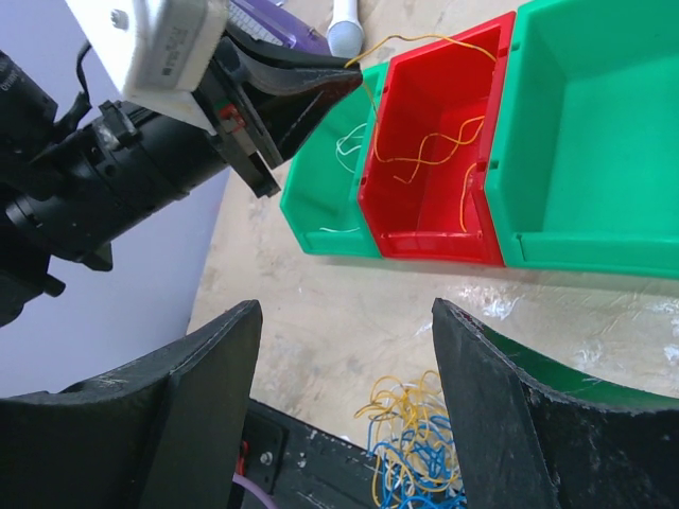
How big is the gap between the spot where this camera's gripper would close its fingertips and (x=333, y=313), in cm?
31.4

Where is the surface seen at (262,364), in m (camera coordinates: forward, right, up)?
(0.526, -0.108, -0.130)

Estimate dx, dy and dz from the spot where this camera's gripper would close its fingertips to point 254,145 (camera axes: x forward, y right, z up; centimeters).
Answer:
(7.2, -4.8, 7.9)

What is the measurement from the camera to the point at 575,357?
27.9 centimetres

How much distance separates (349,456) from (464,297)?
183mm

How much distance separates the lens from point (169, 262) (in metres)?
0.745

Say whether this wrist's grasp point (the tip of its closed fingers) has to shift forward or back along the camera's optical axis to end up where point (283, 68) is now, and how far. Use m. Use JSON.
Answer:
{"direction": "forward", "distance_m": 0.081}

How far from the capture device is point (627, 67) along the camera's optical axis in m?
0.301

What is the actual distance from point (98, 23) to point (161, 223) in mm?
649

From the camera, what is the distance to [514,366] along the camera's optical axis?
0.085 m

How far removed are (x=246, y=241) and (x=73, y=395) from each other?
0.593m

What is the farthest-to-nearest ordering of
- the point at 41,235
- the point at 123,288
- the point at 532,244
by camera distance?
the point at 123,288 → the point at 532,244 → the point at 41,235

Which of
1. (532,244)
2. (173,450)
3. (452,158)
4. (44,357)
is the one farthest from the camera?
(44,357)

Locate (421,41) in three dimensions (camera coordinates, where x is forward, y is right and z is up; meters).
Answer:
(0.481, 0.086, 0.254)

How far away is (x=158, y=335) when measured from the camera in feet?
2.405

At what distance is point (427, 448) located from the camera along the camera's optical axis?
1.089 ft

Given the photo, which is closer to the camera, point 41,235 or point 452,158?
point 41,235

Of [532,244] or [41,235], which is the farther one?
[532,244]

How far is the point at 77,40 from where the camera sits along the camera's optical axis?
2.128ft

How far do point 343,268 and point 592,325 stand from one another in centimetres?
25.8

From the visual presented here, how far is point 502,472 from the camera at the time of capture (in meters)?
0.082

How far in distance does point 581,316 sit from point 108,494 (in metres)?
0.296

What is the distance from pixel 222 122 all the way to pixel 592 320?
0.852 ft

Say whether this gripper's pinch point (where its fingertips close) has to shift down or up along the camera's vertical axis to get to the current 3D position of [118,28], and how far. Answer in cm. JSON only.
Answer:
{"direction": "up", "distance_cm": 9.3}

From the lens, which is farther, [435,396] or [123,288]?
[123,288]

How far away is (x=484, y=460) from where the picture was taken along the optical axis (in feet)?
0.305

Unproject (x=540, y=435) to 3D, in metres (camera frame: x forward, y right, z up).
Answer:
(0.066, 0.031, -0.028)
